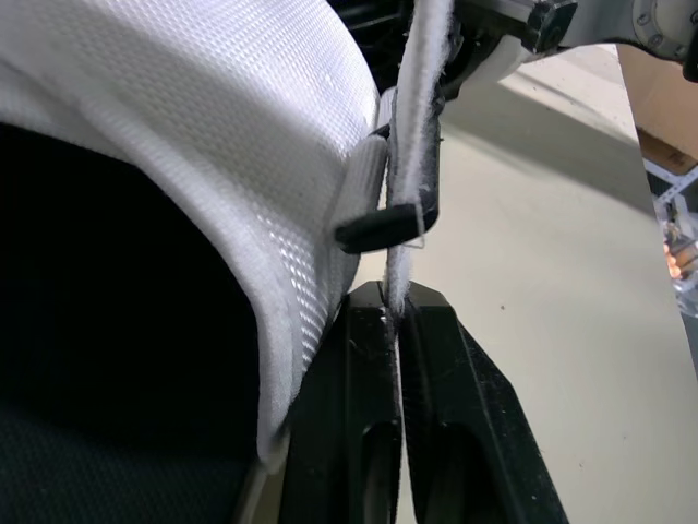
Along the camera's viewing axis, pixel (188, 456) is 3 in out.
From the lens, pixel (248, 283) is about 2 in away.
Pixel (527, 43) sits 5 in from the camera.
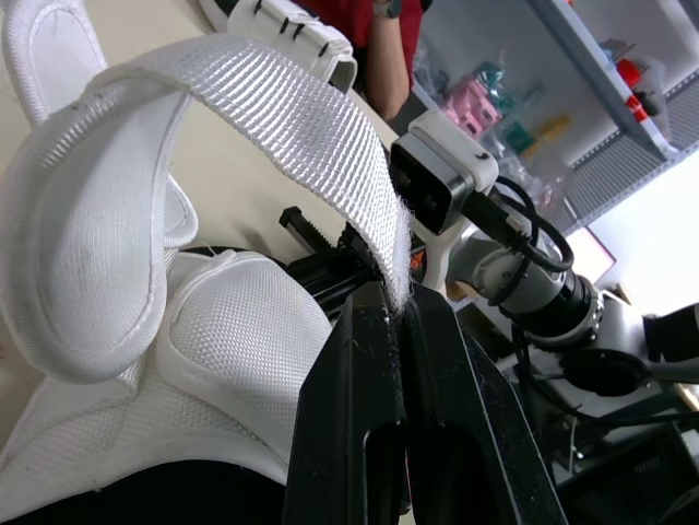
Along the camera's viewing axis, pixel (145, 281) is 4 in out.
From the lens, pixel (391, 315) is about 3 in away.
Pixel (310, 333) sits 6 in from the camera.
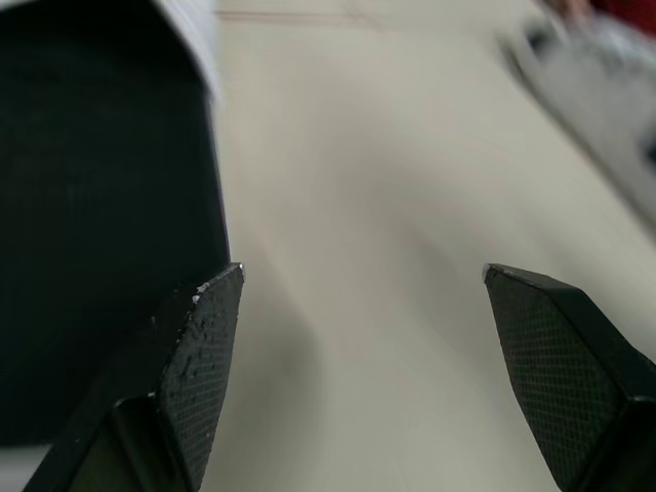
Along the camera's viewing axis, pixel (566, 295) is 3 in out.
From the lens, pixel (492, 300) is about 4 in away.
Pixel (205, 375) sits 3 in from the camera.
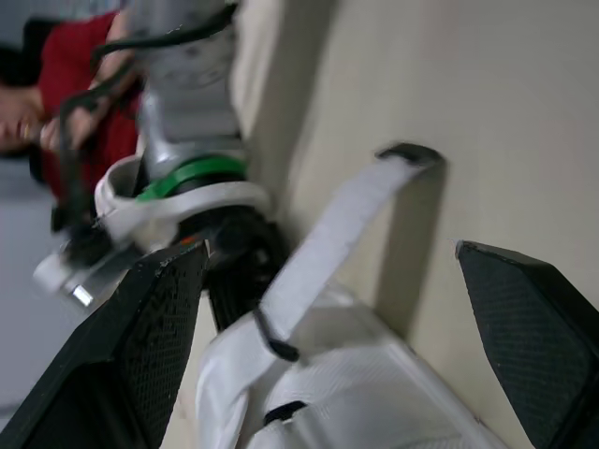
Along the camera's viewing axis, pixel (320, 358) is 6 in out.
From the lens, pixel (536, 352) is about 3 in away.
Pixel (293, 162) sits 10 in from the camera.
